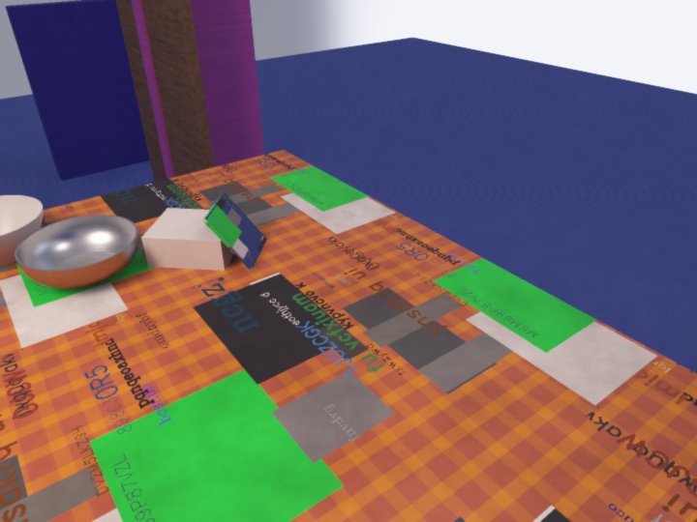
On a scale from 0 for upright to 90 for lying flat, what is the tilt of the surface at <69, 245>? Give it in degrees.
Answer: 45 degrees.
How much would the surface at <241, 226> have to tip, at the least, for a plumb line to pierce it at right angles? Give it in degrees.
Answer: 53 degrees.
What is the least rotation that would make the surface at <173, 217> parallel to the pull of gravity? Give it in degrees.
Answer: 90 degrees.
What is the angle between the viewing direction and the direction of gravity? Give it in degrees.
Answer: 58 degrees.
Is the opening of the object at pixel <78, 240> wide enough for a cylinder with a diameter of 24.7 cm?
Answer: No.
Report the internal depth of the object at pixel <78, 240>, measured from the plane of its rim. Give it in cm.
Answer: 3.8 cm.
